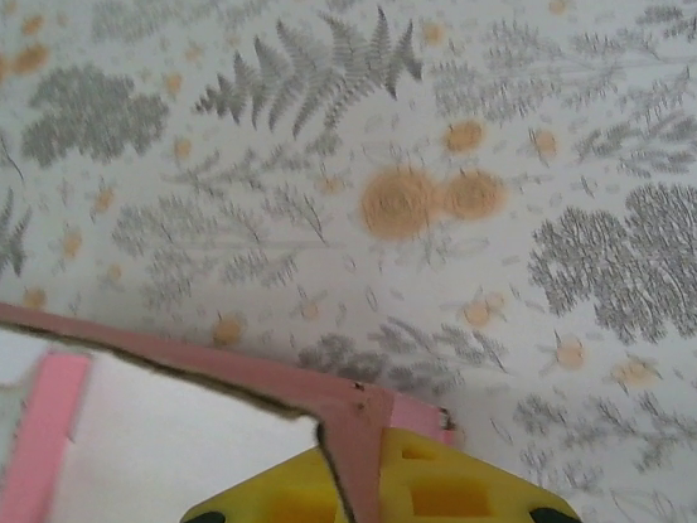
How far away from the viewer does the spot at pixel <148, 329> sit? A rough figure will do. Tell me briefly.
I'd say 292 mm.
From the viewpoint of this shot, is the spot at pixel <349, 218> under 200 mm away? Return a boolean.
false
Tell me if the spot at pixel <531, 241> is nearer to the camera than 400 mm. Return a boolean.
true
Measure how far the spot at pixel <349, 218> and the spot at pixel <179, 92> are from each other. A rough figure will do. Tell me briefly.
I get 166 mm.
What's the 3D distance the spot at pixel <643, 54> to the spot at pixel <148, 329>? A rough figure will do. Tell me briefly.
Roughly 329 mm.
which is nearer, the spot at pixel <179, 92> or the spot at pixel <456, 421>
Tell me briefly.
The spot at pixel <456, 421>, it seems.
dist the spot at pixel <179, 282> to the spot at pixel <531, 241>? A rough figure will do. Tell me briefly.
Roughly 203 mm in a straight line.
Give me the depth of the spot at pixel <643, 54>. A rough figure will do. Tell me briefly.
It's 276 mm away.
